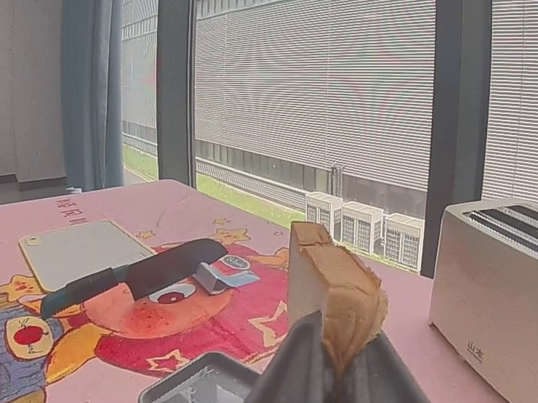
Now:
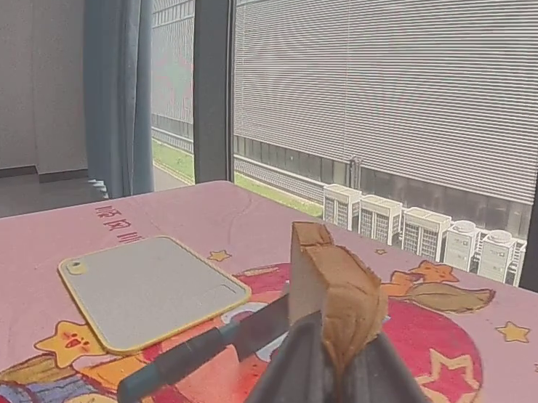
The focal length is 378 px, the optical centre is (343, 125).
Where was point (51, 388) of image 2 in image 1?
[0, 314]
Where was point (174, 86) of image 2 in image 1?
[142, 96]
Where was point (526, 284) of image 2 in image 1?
[427, 269]
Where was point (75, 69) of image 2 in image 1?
[54, 79]
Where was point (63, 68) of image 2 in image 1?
[42, 78]
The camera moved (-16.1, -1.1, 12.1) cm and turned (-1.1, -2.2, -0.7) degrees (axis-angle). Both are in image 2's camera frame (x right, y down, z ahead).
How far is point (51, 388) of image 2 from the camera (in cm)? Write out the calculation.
Match in image 1: (0, 314)
Lens distortion: too large to triangulate
Depth by eye: about 24.7 cm
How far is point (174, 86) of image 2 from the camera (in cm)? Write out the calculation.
Match in image 1: (142, 96)
Lens distortion: too large to triangulate
Depth by eye: about 204.5 cm
